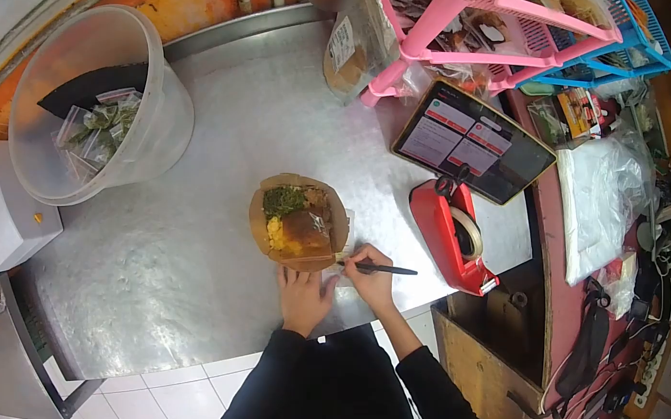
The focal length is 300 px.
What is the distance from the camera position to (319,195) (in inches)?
17.36

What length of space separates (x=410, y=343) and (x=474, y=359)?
73.8 cm

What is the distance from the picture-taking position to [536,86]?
492 mm

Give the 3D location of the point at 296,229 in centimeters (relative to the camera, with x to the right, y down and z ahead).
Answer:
(-5.8, 2.9, 43.3)

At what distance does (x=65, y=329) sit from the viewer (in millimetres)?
399

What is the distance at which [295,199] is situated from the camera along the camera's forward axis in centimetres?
43.1

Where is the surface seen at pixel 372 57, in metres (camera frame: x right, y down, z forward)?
(0.046, -0.180, 0.314)

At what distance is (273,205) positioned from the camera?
1.421 ft

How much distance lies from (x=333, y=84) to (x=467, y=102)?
0.215 metres

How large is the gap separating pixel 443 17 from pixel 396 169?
307mm

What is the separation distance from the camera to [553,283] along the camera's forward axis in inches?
20.70

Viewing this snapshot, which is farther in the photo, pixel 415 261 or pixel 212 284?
pixel 415 261

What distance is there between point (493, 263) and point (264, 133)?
0.500 metres

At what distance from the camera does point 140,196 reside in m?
0.442

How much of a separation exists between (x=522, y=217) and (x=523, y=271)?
0.530 m

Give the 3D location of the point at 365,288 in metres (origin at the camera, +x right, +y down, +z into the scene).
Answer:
(0.046, 0.120, 0.440)

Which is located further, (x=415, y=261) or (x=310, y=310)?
(x=415, y=261)

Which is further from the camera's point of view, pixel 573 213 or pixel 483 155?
pixel 573 213

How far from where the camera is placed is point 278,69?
1.536 ft

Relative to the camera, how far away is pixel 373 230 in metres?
0.495

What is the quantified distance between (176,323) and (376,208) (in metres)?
0.413
